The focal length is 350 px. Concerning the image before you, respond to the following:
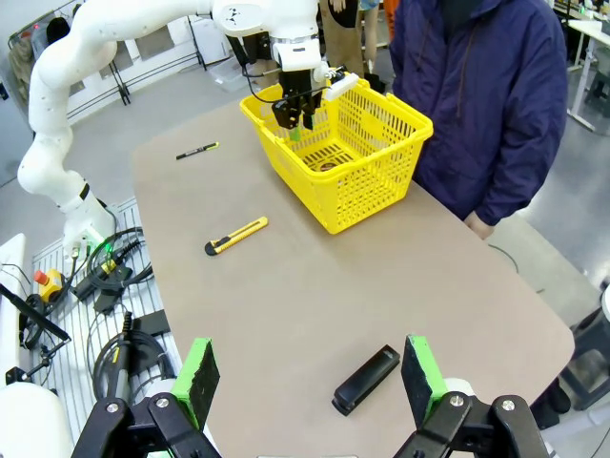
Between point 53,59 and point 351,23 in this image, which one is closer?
point 53,59

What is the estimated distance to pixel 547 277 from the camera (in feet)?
4.928

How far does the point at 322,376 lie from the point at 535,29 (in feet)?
2.263

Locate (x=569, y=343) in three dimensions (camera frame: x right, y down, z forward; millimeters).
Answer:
(462, 186, 457)

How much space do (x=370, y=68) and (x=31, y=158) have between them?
2.665 m

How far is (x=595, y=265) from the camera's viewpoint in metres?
1.478

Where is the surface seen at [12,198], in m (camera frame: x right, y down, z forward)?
(-3.188, -0.419, 2.788)

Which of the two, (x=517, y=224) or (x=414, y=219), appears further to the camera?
(x=517, y=224)

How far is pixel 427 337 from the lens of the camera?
1.715ft

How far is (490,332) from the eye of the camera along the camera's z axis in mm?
506

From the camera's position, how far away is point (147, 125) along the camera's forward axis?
2987 mm

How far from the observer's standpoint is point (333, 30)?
1.929m

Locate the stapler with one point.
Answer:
(366,379)

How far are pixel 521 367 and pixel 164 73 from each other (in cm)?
456.0

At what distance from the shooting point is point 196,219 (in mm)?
771

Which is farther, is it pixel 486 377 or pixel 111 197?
pixel 111 197

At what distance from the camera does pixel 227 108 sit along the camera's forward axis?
1.108 m

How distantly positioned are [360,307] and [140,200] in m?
0.638
